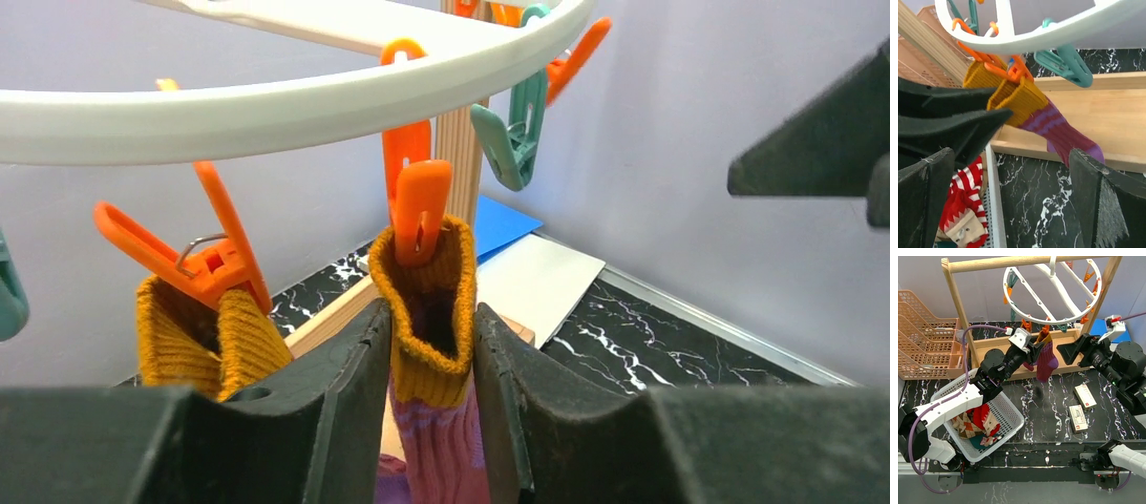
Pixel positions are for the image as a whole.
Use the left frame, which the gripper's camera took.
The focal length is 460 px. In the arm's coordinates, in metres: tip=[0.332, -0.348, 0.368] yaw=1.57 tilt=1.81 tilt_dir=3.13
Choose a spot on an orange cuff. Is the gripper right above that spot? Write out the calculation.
Orange cuff: at (425, 316)
Where the gripper would land: (429, 320)
Offset right in the picture ≈ -0.002 m
Offset up in the picture ≈ 0.004 m
Picture right, in the arm's axes = (cos(yaw), sin(yaw)) = (cos(1.57), sin(1.57)) = (0.001, 1.000)
Picture up, in the arm's axes = (-sin(yaw), cos(yaw)) = (-1.000, 0.001)
Move = offset right · picture right + offset up · picture up = -0.002 · (0.001, 1.000) + 0.004 · (-1.000, 0.001) = (-0.004, -0.002) m
Target = tip + move = (0.332, -0.348) + (-0.004, -0.002) = (0.328, -0.350) m
Distance to move = √((-0.004)² + (-0.002)²) = 0.004 m
Lined up (within 0.02 m)? 0.004 < 0.02, so yes
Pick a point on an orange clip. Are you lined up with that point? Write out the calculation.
Orange clip: at (420, 210)
Where the gripper would land: (429, 320)
Offset right in the picture ≈ -0.002 m
Offset up in the picture ≈ 0.007 m
Picture right, in the arm's axes = (cos(yaw), sin(yaw)) = (cos(1.57), sin(1.57)) = (0.001, 1.000)
Picture up, in the arm's axes = (-sin(yaw), cos(yaw)) = (-1.000, 0.001)
Move = offset right · picture right + offset up · picture up = -0.002 · (0.001, 1.000) + 0.007 · (-1.000, 0.001) = (-0.007, -0.002) m
Target = tip + move = (0.332, -0.348) + (-0.007, -0.002) = (0.325, -0.350) m
Distance to move = √((-0.007)² + (-0.002)²) = 0.007 m
Lined up (within 0.02 m)? 0.007 < 0.02, so yes
